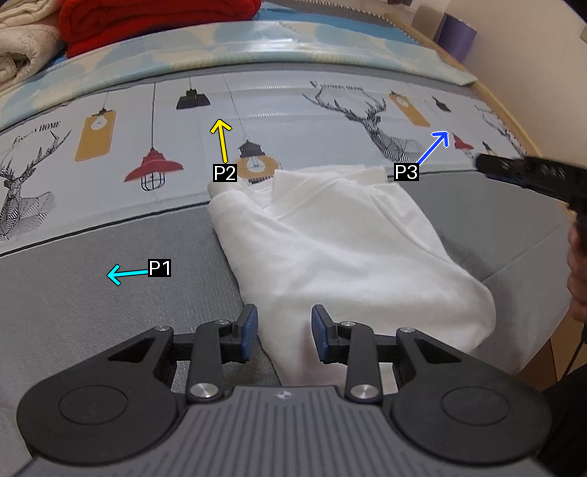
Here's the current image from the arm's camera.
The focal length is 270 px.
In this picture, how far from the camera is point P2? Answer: approx. 379mm
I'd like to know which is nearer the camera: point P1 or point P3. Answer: point P1
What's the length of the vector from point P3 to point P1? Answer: approx. 670mm
